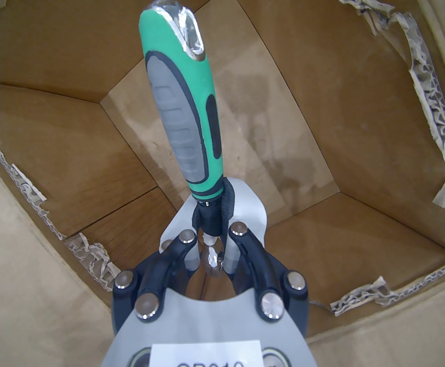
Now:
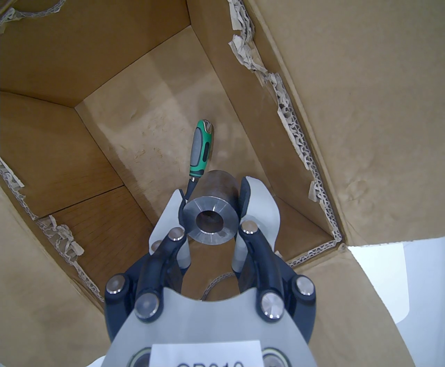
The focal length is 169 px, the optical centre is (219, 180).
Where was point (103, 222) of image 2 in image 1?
[140, 232]
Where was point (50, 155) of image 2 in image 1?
[76, 158]
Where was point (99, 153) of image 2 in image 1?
[130, 152]
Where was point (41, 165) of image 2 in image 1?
[66, 171]
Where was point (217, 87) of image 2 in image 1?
[263, 61]
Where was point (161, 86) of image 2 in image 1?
hidden
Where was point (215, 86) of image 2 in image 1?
[260, 60]
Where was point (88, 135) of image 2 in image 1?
[116, 133]
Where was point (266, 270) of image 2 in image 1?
on the gripper
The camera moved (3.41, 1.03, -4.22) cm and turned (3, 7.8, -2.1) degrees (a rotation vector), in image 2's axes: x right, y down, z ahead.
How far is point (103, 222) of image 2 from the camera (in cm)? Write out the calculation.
Match in image 1: (140, 232)
Lens distortion: small
Without the rotation = (140, 232) rotated by (-3, -7.8, 2.1) degrees = (106, 243)
Parallax in y = 243 - 222 = 21 px
Pixels from centre = 243 - 180 = 63 px
Depth = (focal length × move down - pixels from centre × move ahead) / parallax = (169 × 1.03 - 63 × (-4.22)) / 21 = (174.07 - (-265.86)) / 21 = 439.93 / 21 = 20.9 cm
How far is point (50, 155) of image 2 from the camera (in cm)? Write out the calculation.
Match in image 1: (76, 158)
Lens distortion: too large to triangulate
Depth ≈ 18.0 cm
